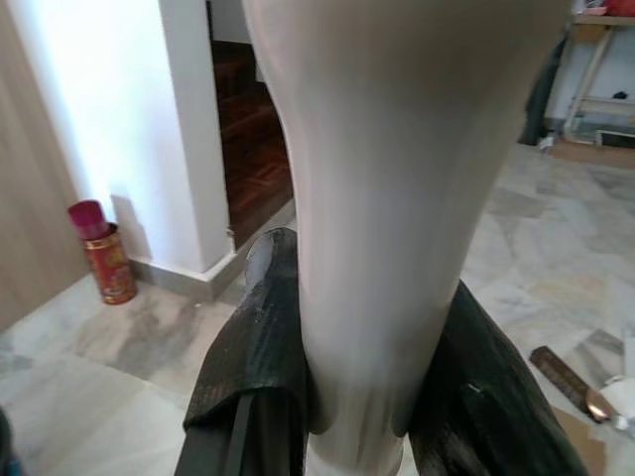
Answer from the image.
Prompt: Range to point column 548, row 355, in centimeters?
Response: 99.6cm

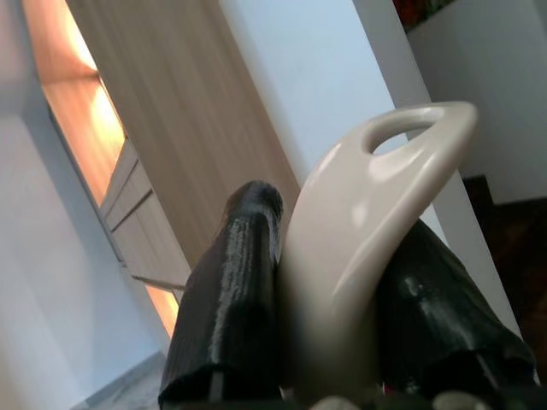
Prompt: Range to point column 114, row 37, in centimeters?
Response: 89.9cm

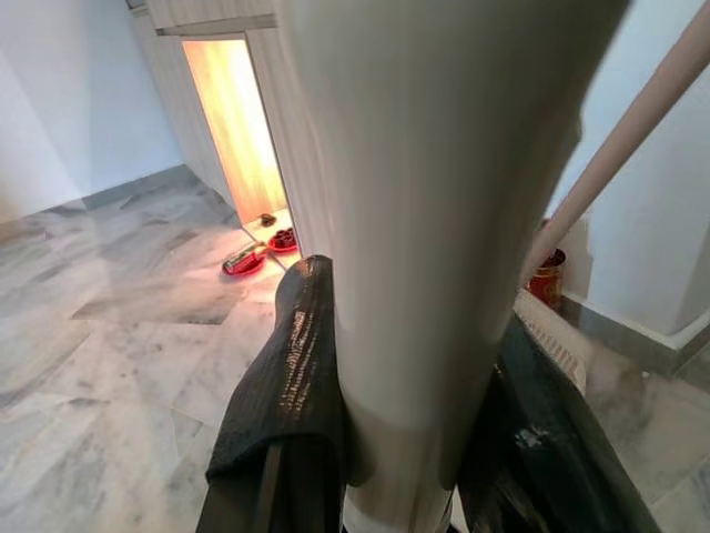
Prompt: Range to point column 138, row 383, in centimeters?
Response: 118.6cm

